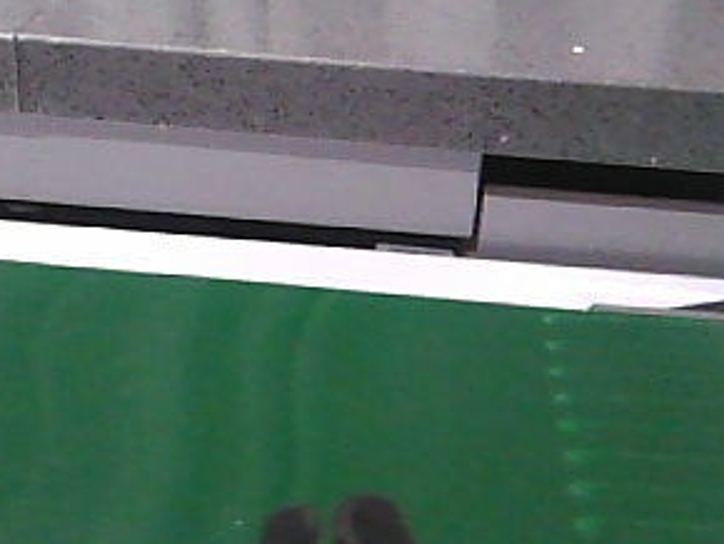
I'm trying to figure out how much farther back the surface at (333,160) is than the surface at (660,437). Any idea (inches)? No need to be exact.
10
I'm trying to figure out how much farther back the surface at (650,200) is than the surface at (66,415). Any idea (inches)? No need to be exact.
10
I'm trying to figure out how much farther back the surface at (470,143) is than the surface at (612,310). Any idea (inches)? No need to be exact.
6
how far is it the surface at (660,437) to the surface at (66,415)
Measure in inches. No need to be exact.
6
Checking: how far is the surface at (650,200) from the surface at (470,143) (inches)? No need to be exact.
4
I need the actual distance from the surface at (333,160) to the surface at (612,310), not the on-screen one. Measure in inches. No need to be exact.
8
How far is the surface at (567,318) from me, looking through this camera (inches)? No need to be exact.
16
